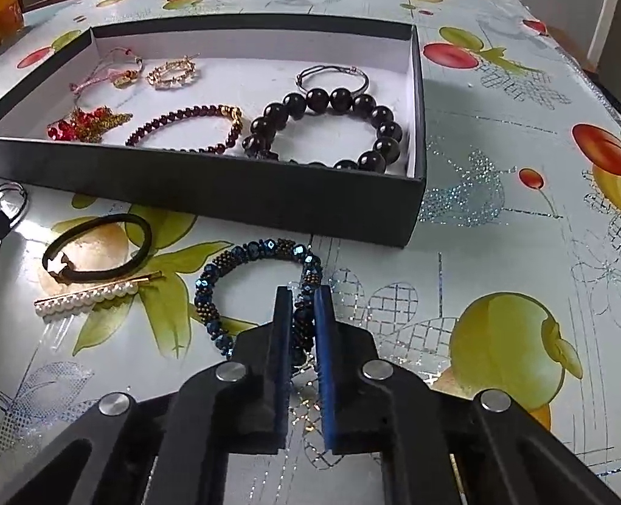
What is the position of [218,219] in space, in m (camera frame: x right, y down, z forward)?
(-0.044, -0.015, 0.175)

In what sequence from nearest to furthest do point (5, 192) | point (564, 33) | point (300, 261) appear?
1. point (300, 261)
2. point (5, 192)
3. point (564, 33)

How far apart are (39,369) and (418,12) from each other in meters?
0.46

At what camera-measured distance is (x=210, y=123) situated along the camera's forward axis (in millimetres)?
215

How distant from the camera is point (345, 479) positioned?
110 mm

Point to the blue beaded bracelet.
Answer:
(241,257)

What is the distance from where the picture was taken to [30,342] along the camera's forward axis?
134 millimetres

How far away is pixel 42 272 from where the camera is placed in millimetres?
155

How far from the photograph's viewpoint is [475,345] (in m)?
0.14

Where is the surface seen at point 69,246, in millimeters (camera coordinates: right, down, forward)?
(-124, 0, 165)

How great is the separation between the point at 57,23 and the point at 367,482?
68.2 cm

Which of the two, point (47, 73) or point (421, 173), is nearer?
point (421, 173)

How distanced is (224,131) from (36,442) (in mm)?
194

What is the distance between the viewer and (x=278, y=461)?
114 mm

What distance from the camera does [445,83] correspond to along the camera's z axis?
0.25 metres

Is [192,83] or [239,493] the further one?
[192,83]

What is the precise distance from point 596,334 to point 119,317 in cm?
21.3

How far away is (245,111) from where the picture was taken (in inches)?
8.73
